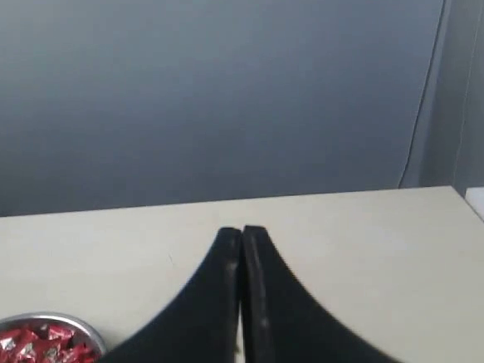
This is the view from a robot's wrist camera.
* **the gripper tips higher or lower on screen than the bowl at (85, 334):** higher
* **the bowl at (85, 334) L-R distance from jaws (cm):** left 18
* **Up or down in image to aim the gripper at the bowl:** down
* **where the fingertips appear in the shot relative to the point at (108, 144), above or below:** below
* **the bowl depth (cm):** 47
